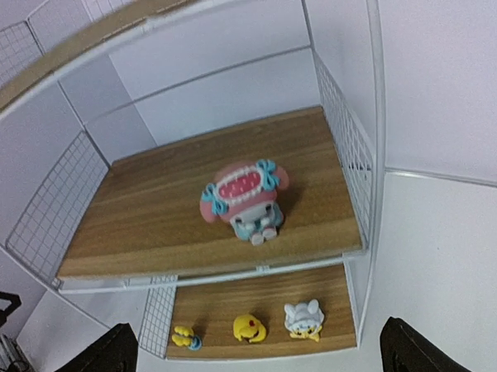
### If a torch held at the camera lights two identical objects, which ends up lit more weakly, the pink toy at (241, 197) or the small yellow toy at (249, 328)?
the small yellow toy

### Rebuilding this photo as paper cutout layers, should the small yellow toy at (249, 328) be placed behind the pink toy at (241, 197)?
yes

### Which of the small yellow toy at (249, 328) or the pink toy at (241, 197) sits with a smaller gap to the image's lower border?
the small yellow toy

